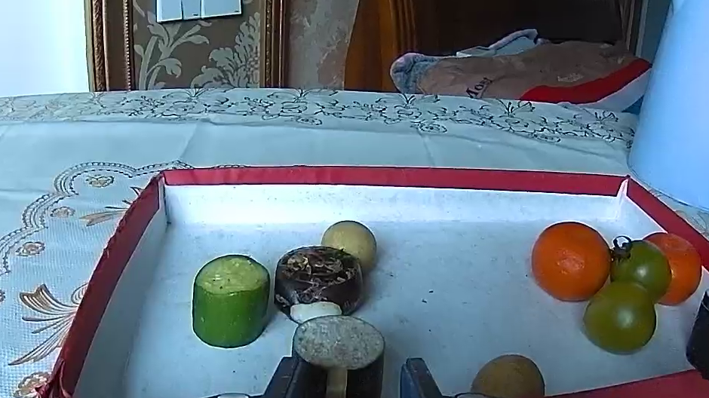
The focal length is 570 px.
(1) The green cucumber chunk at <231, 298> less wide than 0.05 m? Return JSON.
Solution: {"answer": true}
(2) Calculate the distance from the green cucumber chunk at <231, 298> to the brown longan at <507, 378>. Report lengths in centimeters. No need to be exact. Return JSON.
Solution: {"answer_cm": 11}
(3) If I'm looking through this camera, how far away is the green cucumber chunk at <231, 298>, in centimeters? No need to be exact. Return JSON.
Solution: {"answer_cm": 23}
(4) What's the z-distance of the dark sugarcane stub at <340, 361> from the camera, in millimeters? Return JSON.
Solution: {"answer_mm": 184}
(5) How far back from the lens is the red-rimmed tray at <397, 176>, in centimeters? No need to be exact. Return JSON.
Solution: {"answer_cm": 34}
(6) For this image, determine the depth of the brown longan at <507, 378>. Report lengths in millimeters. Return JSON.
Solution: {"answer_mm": 197}
